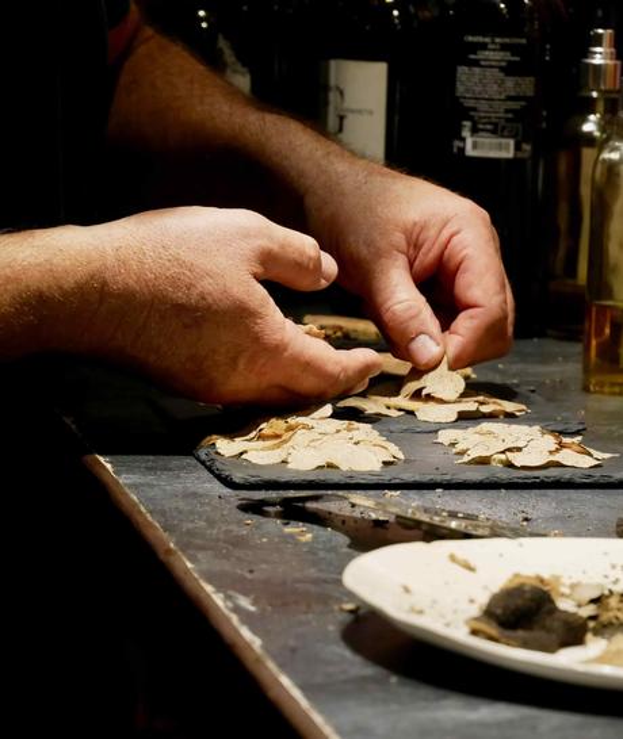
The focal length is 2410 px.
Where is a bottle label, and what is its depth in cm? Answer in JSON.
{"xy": [495, 98], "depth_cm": 179.5}
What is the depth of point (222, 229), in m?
1.417
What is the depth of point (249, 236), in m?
1.417
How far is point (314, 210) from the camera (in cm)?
166.5
